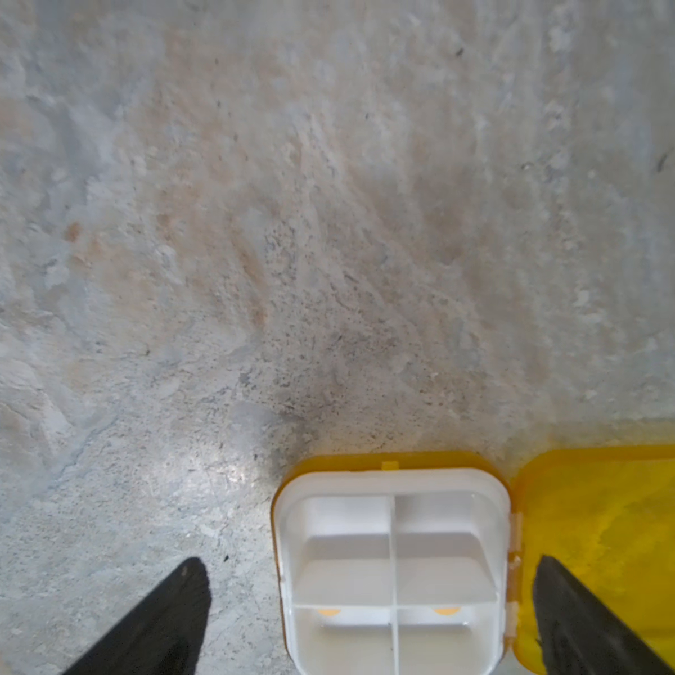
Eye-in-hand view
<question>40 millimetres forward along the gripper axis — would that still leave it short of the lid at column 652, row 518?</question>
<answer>no</answer>
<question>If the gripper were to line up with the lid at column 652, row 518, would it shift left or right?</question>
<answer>right</answer>
